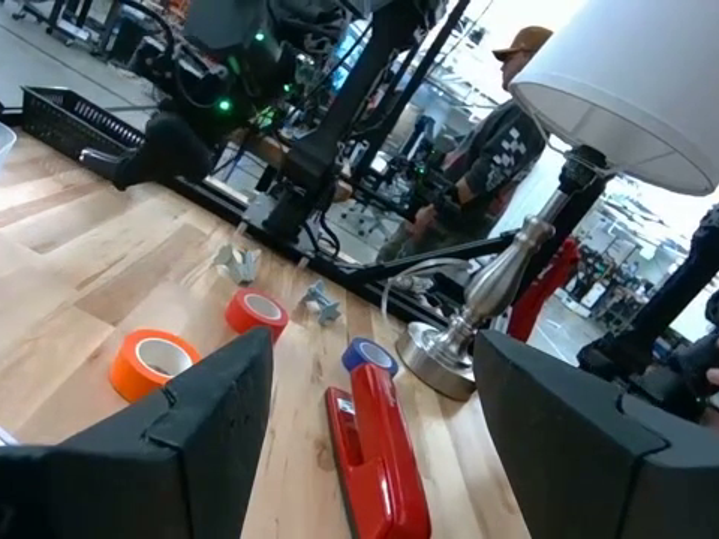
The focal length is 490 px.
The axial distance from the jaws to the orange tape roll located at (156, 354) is 225 mm.
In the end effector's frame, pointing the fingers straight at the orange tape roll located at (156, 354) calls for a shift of 143 mm to the left and 126 mm down.
